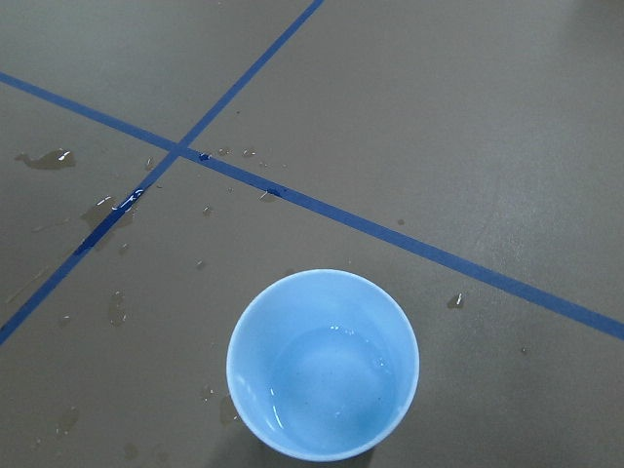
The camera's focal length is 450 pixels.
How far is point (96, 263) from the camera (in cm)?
31.3
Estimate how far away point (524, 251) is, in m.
0.284
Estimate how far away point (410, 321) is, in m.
0.267
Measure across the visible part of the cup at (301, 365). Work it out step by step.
Physical size ≈ 7.7 cm
Edge pixels: (226, 365), (418, 365)
Size in the image = 418 − 226 = 192 px
